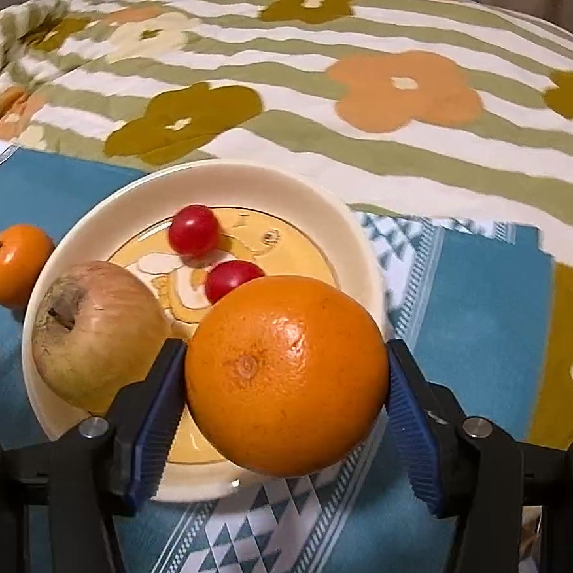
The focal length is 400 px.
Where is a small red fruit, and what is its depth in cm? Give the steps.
Position in the image: (224, 277)
Endpoints: (204, 290), (253, 263)
Span in pixels = sqrt((253 - 204)^2 + (290 - 263)^2) = 56 px
Physical span: about 3.0 cm
Distance = focal length * physical span / span in pixels = 400 * 3.0 / 56 = 21.4 cm
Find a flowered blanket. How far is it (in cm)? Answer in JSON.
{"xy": [424, 106], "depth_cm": 60.9}
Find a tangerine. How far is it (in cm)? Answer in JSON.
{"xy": [286, 360], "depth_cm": 9.1}
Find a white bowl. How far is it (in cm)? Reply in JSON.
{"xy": [272, 191], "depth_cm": 24.6}
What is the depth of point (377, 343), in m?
0.101
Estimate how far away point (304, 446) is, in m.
0.087
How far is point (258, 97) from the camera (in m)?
0.671
